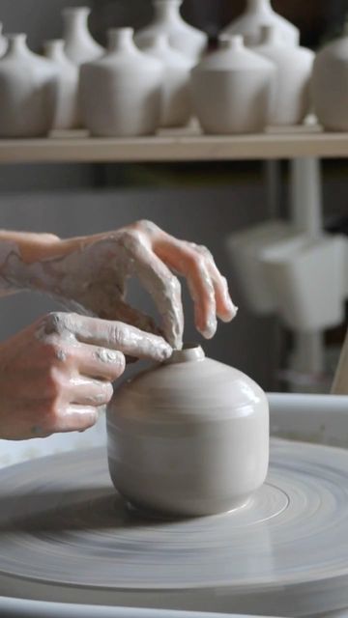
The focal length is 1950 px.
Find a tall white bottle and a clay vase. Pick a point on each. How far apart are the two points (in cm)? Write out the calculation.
Tall white bottle: at (65, 86), depth ~ 264.6 cm
Clay vase: at (188, 436), depth ~ 150.3 cm
Difference in the image plane ~ 43.1 cm
Depth difference = 264.6 - 150.3 = 114.3 cm
Total distance = sqrt(difference in the image plane**2 + depth difference**2) = sqrt(43.1**2 + 114.3**2) = 122.2 cm
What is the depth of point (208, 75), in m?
2.492
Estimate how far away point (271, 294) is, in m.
2.863
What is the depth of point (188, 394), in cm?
151.7
